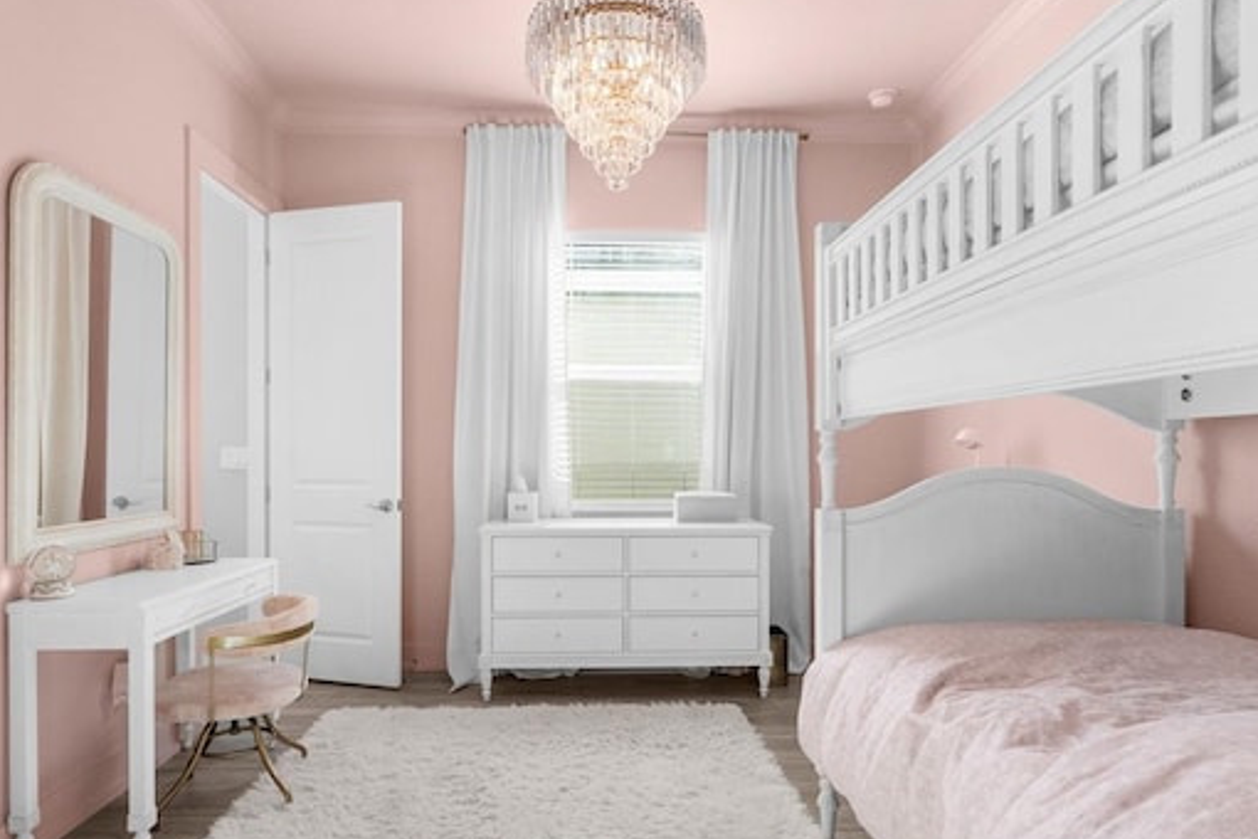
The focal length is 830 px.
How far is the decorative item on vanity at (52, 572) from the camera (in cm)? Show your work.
Endpoints: (49, 544), (49, 600)
Physical span ≈ 16.1 cm
Apparent span = 600 − 544 = 56 px
Distance from the camera = focal length × physical span / apparent span = 830 × 16.1 / 56 = 238.6 cm
